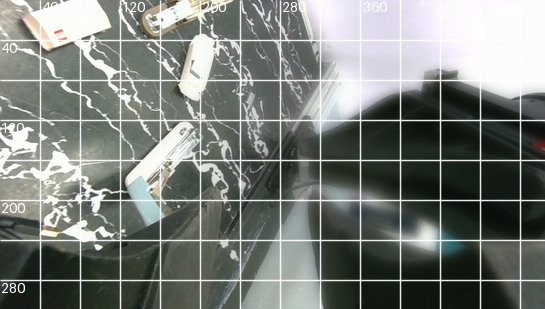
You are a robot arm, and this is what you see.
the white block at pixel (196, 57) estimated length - 8.4 centimetres.
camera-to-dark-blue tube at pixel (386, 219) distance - 83.4 centimetres.
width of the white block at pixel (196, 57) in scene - 3.4 centimetres.
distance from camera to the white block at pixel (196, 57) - 34.4 centimetres.
